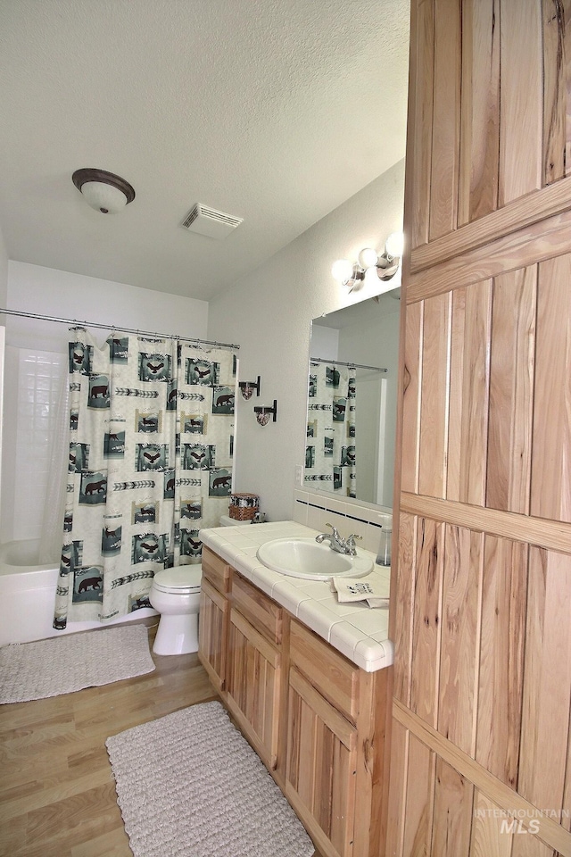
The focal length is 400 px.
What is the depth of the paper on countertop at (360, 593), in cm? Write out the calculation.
Edge pixels: (332, 589), (389, 598)
Physical size ~ 18.8 cm
Size in pixels = sqrt((389 - 332)**2 + (598 - 589)**2) = 58 px
Distance from the camera = focal length * physical size / size in pixels = 400 * 18.8 / 58 = 129.7 cm
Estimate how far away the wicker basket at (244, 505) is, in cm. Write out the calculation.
Edge pixels: (228, 507), (259, 507)
Physical size ~ 20.6 cm
Size in pixels = 259 - 228 = 31 px
Distance from the camera = focal length * physical size / size in pixels = 400 * 20.6 / 31 = 265.8 cm
